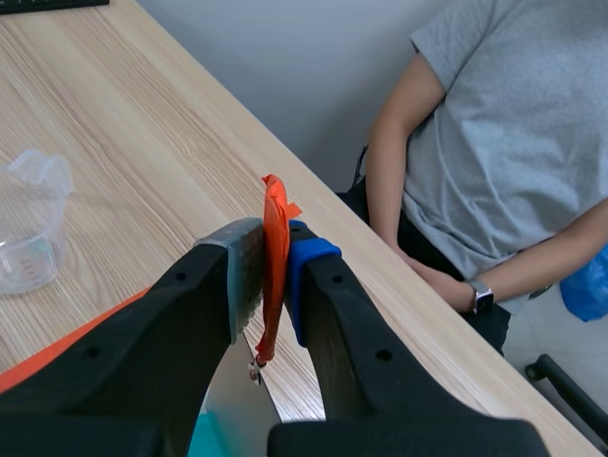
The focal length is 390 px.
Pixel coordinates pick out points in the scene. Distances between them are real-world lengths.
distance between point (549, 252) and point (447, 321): 0.36 m
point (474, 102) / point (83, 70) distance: 0.63 m
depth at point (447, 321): 0.48 m
